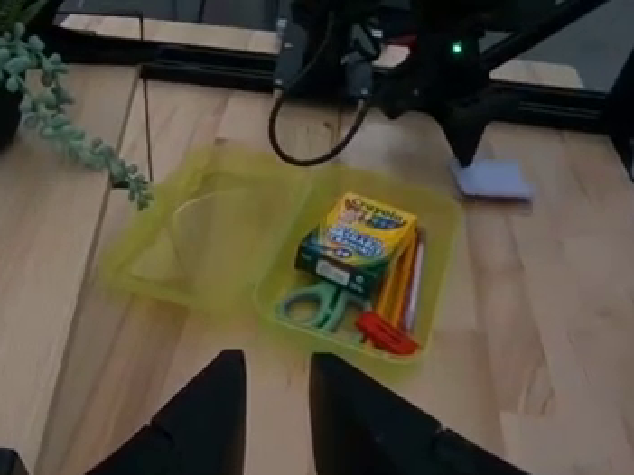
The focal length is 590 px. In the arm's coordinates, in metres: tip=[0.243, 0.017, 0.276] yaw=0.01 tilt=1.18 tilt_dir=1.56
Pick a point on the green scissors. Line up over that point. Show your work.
Green scissors: pixel (324, 293)
Where the gripper would land: below the picture
Offset right in the picture ≈ 0.076 m
Offset up in the picture ≈ 0.298 m
Picture right, in the arm's axes = (cos(yaw), sin(yaw)) = (cos(0.01), sin(0.01)) = (1.000, 0.010)
Picture up, in the arm's axes = (-sin(yaw), cos(yaw)) = (-0.010, 1.000)
Move = offset right × picture right + offset up × picture up = 0.076 × (1.000, 0.010) + 0.298 × (-0.010, 1.000) = (0.073, 0.299) m
New position = tip + move = (0.243, 0.017) + (0.073, 0.299) = (0.316, 0.316) m
Distance to move = √(0.073² + 0.299²) = 0.308 m
Lined up already (within 0.02 m)? 0.308 ≥ 0.02, so no
